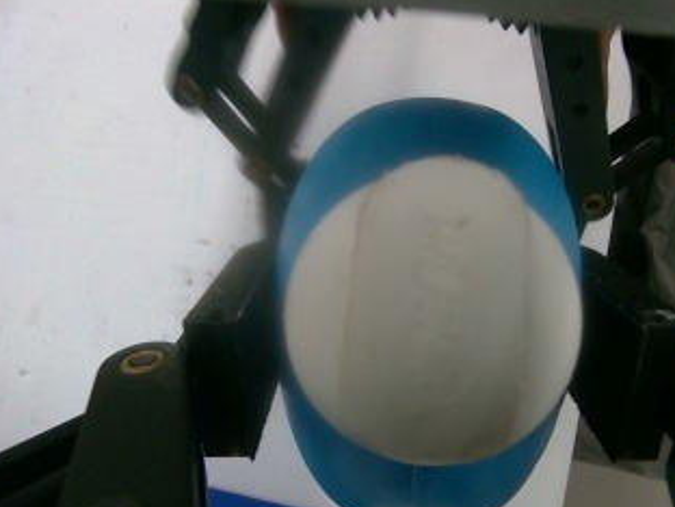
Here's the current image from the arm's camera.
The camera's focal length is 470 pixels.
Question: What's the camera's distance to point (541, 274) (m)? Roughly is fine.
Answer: around 0.07 meters

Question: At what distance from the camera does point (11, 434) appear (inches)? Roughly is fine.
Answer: around 15 inches

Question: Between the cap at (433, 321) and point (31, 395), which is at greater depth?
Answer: point (31, 395)

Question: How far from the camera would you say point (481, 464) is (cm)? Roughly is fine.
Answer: around 8 centimeters

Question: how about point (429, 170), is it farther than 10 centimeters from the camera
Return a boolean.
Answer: false

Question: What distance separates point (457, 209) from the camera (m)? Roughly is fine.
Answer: around 0.07 meters

